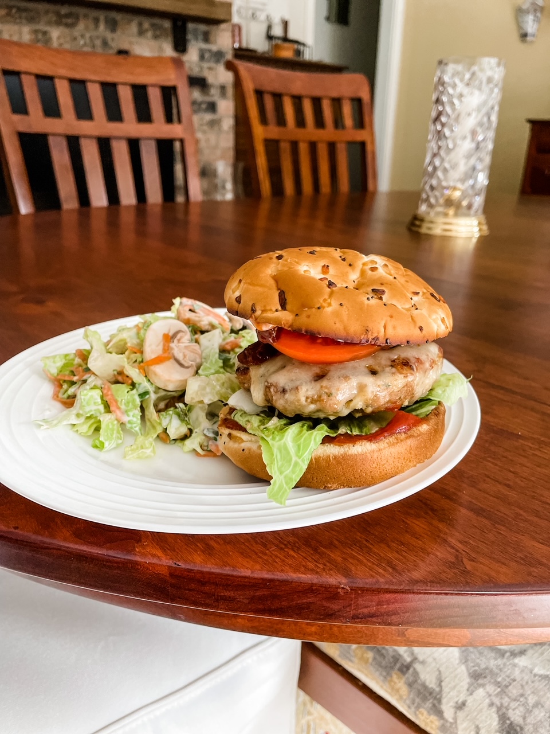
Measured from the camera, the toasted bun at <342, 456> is 0.355 m away.
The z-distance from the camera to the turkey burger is 0.378 m.
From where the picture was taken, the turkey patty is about 0.374 m away.
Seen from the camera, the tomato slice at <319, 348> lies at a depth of 0.375 m.
